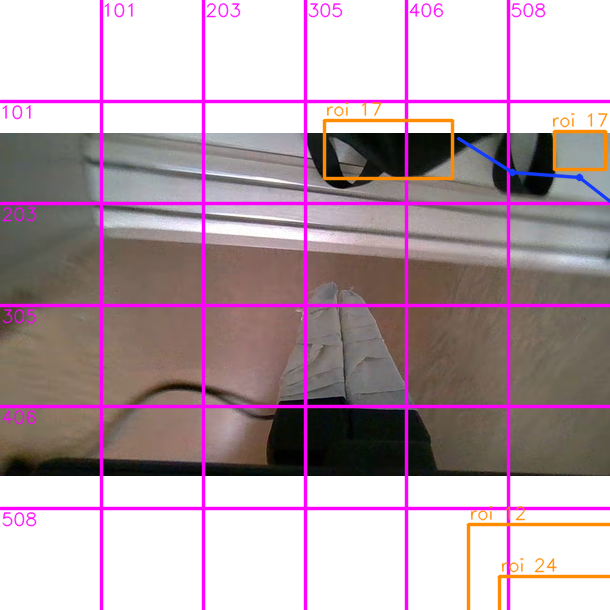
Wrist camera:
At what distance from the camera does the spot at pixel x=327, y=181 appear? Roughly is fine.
Around 34 cm.
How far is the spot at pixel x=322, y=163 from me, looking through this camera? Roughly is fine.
I'd estimate 33 cm.
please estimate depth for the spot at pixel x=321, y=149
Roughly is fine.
The camera is 33 cm from the spot at pixel x=321, y=149.
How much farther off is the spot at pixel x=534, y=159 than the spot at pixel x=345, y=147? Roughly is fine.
7 cm.
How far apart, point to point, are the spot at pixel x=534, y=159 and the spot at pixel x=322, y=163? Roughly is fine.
About 29 cm apart.
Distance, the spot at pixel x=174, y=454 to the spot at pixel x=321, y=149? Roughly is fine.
About 51 cm, straight-line.
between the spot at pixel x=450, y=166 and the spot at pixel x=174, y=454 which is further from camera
The spot at pixel x=174, y=454, I'd say.
